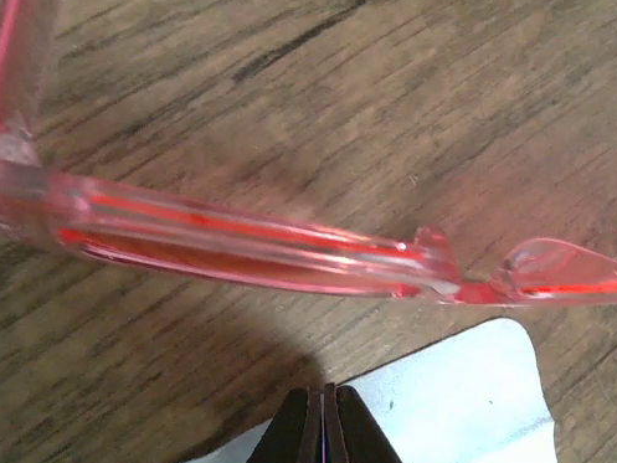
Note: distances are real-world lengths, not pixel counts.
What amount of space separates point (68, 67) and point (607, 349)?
0.447ft

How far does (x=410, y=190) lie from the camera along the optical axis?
102 millimetres

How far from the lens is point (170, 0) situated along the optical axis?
8.7 cm

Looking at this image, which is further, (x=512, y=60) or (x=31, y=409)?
(x=512, y=60)

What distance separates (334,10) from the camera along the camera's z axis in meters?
0.096

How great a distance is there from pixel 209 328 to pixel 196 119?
38mm

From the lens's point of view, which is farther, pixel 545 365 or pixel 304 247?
pixel 545 365

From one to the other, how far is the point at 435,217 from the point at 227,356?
2.04 inches

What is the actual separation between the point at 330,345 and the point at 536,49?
8.2 centimetres

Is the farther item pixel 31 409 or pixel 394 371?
pixel 394 371

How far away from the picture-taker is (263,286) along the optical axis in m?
0.094

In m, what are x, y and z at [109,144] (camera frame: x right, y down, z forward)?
(-0.034, -0.015, 0.085)

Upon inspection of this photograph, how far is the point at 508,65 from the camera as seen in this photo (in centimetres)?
10.8

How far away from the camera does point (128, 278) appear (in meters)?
0.087

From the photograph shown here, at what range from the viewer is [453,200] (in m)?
0.106

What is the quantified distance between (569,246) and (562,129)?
28mm

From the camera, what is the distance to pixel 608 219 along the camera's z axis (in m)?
0.120

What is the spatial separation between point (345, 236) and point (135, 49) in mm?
52

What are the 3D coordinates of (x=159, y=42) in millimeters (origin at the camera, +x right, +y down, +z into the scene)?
(-26, -33, 86)

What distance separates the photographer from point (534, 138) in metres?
0.112

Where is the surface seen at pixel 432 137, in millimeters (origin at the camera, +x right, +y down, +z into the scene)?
(27, -20, 103)
